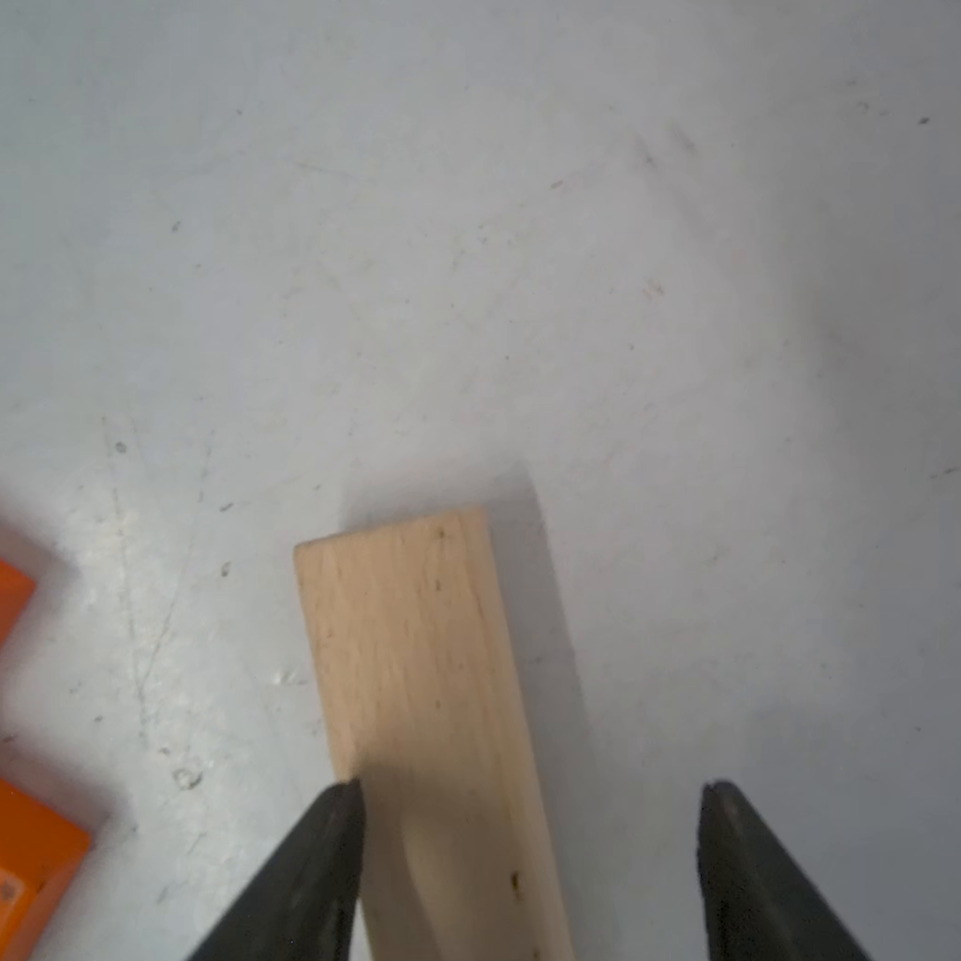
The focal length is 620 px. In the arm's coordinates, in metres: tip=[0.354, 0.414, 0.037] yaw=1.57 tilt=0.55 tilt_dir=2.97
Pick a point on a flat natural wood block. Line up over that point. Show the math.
Flat natural wood block: at (437, 678)
Where the gripper would land: (532, 804)
Gap right in the picture ≈ -0.015 m
Gap up in the picture ≈ 0.019 m
Picture right, in the arm's axes = (cos(yaw), sin(yaw)) = (cos(1.57), sin(1.57)) = (0.001, 1.000)
Picture up, in the arm's axes = (-sin(yaw), cos(yaw)) = (-1.000, 0.001)
Move = gap right × picture right + gap up × picture up = -0.015 × (0.001, 1.000) + 0.019 × (-1.000, 0.001) = (-0.019, -0.015) m
Target = tip + move = (0.354, 0.414) + (-0.019, -0.015) = (0.335, 0.399) m
Distance to move = √((-0.019)² + (-0.015)²) = 0.024 m
Lined up to begin with (within 0.02 m)? 0.024 ≥ 0.02, so no
